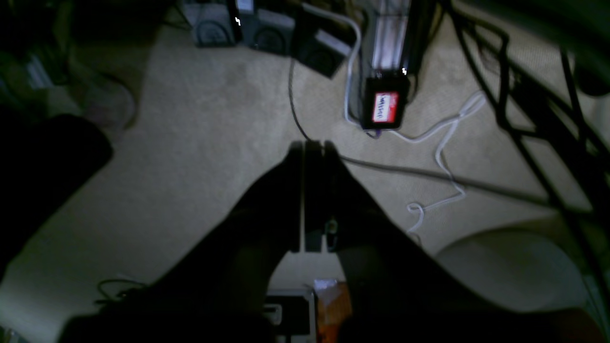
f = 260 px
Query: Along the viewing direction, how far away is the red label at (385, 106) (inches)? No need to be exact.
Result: about 25 in
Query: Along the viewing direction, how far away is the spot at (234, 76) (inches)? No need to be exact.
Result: about 26 in
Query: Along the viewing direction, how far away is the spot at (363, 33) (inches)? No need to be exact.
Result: about 23 in
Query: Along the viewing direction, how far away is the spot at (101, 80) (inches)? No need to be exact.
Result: about 26 in
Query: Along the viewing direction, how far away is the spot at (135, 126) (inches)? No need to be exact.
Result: about 30 in
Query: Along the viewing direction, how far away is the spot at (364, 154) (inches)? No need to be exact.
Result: about 32 in
